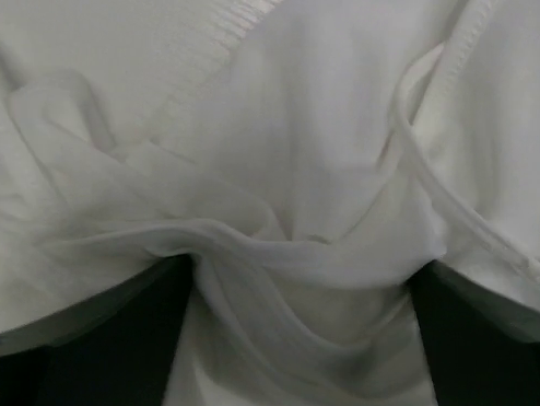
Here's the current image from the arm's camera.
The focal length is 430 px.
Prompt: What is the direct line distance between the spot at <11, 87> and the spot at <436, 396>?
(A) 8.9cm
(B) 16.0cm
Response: B

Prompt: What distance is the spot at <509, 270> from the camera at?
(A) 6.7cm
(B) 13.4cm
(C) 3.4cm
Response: B

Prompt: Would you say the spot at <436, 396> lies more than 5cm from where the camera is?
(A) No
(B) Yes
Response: B

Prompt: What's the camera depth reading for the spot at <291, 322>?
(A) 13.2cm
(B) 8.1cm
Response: A

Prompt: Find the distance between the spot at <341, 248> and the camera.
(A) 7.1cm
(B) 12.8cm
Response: B

